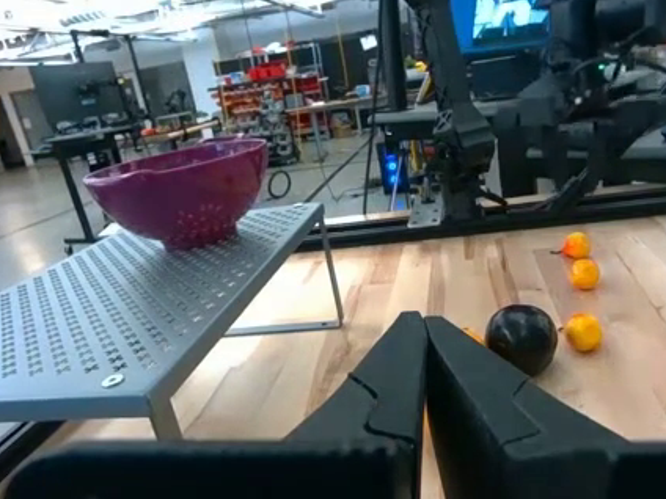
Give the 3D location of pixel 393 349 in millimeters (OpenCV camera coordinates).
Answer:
(10, 17, 86)

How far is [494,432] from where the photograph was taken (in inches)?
2.40

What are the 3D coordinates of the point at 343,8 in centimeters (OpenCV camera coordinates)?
(9.4, -204.9, 430.8)

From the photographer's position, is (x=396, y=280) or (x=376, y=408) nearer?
(x=376, y=408)

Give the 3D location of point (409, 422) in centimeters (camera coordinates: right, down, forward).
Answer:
(1.0, 2.2, 6.3)

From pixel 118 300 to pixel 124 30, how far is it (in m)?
4.681

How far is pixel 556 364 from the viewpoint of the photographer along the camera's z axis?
41.4 centimetres

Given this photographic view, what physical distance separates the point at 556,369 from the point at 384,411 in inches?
15.53

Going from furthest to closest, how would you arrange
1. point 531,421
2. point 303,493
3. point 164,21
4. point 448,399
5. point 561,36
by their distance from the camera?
point 164,21, point 561,36, point 448,399, point 531,421, point 303,493

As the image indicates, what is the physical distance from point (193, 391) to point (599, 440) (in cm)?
48.7

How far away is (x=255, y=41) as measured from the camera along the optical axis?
4.397m

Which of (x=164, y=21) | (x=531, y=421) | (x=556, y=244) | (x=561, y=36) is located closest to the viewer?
(x=531, y=421)

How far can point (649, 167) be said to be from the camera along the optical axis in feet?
2.401

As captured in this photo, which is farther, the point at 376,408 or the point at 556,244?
the point at 556,244

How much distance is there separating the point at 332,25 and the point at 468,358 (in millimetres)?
4683

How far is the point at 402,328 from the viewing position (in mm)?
98

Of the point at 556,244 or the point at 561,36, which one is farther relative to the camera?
the point at 556,244

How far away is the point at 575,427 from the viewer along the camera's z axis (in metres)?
0.059

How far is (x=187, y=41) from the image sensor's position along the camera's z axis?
172.38 inches

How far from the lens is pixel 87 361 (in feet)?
0.899

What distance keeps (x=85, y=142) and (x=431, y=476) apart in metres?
3.701

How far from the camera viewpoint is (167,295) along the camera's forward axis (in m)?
0.343

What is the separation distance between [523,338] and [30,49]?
519.9 centimetres
